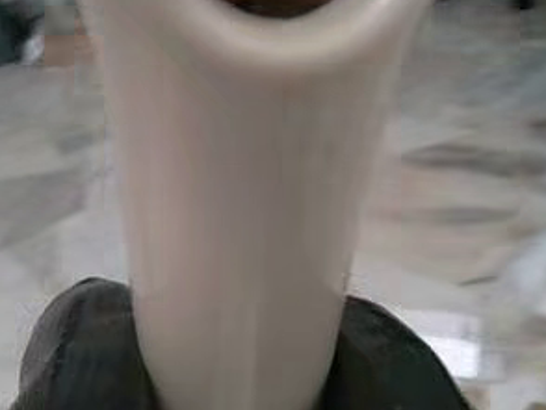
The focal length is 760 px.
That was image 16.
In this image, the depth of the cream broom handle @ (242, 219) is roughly 6 cm.
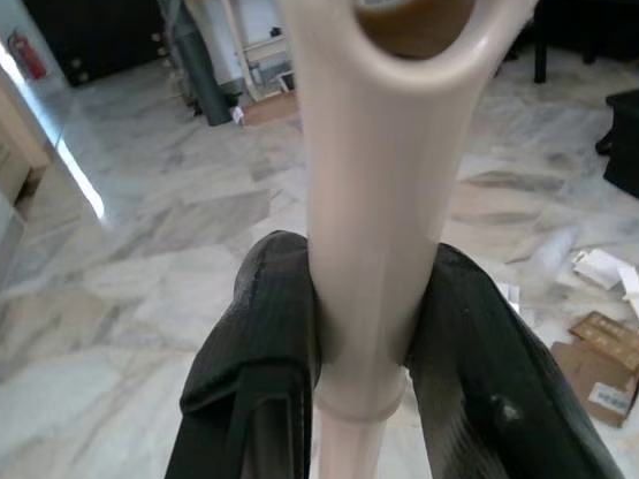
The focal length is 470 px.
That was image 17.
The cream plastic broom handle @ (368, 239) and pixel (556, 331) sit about 105 cm from each other.
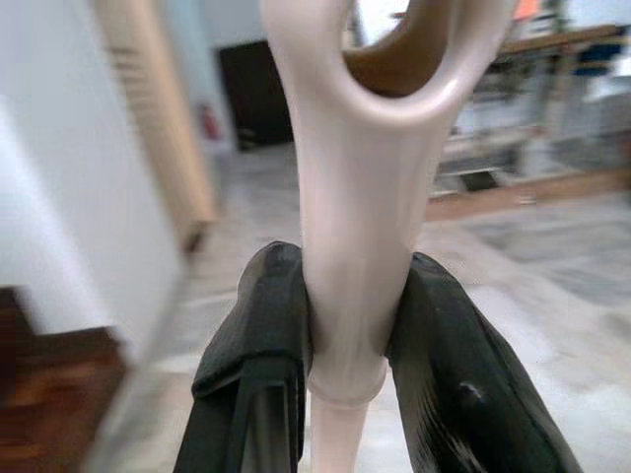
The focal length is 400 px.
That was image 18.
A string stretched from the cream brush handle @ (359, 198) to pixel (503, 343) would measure 3 cm.
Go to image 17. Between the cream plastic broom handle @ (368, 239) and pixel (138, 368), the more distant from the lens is pixel (138, 368).
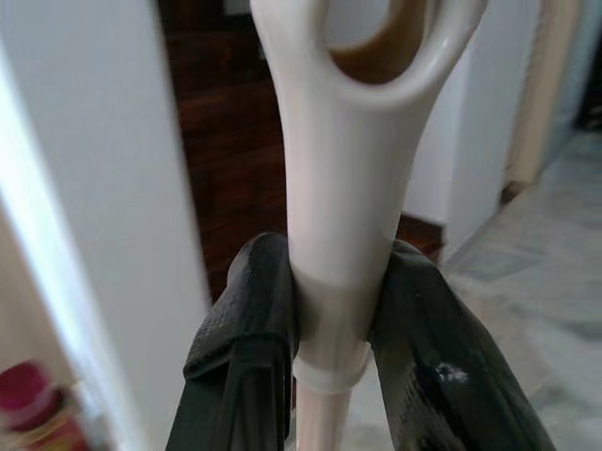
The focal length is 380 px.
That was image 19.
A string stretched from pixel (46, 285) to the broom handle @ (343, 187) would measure 78 cm.
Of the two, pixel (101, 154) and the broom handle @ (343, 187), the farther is pixel (101, 154).
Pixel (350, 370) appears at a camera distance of 10 cm.
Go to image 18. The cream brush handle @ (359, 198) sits 6 cm from the camera.
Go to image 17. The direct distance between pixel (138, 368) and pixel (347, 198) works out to 124 cm.
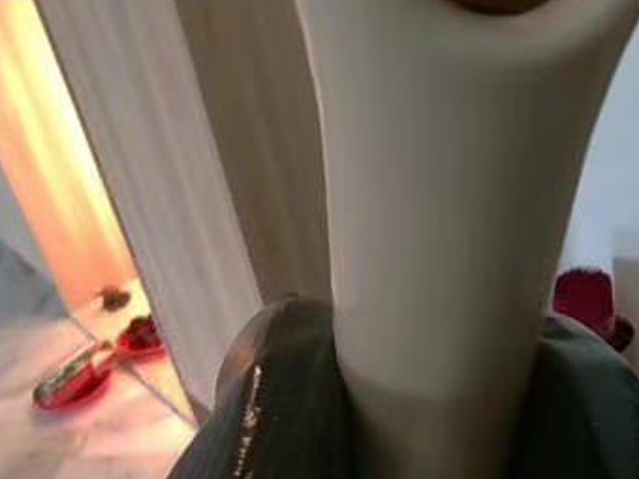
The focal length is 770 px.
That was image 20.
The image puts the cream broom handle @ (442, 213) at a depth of 6 cm.
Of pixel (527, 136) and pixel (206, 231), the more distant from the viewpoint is pixel (206, 231).
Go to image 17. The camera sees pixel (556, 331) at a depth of 98 cm.
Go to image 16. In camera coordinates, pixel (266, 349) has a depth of 7 cm.
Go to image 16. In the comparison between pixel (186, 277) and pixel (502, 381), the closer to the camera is pixel (186, 277).
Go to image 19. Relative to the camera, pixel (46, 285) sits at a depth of 68 cm.
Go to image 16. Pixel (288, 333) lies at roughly 7 cm from the camera.
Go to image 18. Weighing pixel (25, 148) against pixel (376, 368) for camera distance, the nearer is pixel (376, 368).
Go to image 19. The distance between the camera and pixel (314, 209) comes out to 7 cm.
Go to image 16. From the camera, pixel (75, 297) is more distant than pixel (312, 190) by 3 cm.
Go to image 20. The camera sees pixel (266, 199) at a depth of 85 cm.
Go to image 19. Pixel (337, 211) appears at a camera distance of 6 cm.
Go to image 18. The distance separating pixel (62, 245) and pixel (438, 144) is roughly 104 cm.
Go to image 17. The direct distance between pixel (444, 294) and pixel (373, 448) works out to 7 cm.
